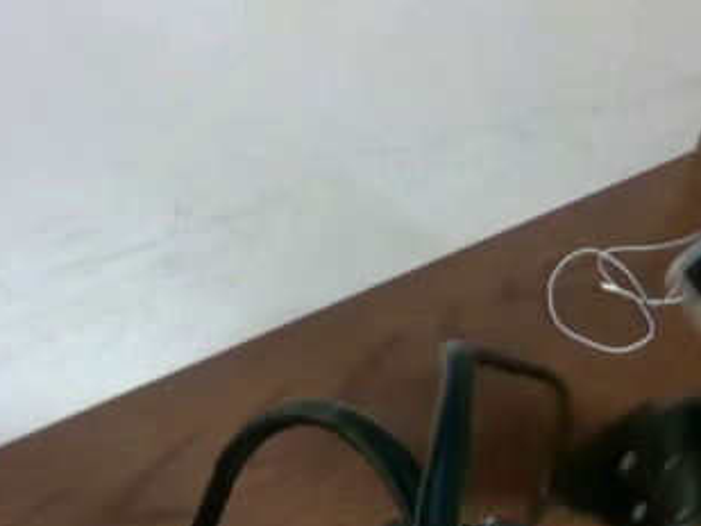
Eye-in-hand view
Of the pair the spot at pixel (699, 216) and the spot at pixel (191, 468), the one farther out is the spot at pixel (699, 216).
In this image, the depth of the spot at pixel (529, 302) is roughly 29.7 inches.
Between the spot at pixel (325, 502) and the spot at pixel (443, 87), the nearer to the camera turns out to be the spot at pixel (325, 502).
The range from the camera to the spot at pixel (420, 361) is 26.8 inches.
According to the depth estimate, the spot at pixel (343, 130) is 24.3 inches from the camera.
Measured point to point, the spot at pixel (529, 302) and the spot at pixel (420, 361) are 6.0 inches apart.
